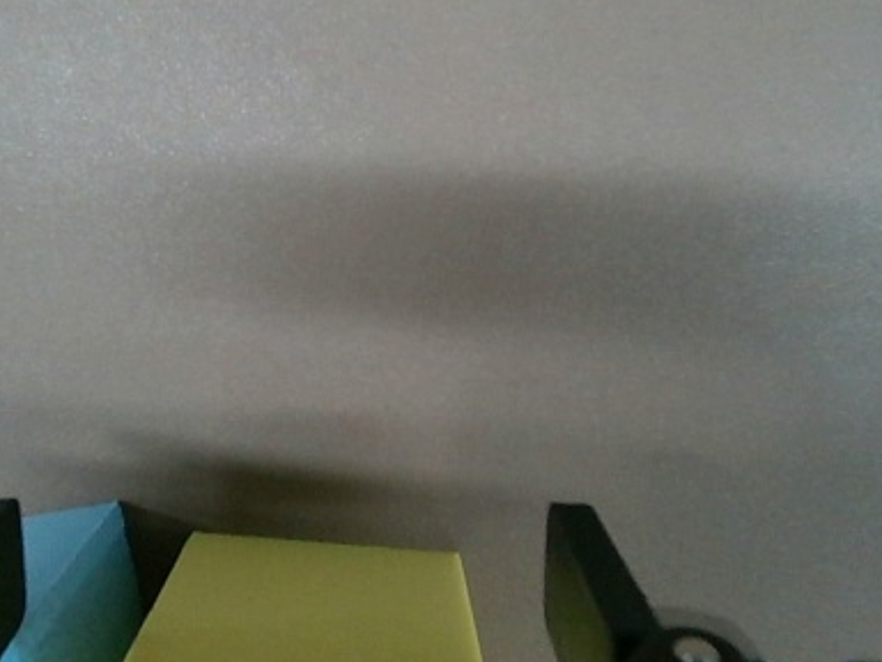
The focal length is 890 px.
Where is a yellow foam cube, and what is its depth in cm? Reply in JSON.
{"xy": [279, 651], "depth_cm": 15.2}
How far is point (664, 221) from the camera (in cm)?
19.2
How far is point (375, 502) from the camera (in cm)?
19.7
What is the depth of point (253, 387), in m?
0.197
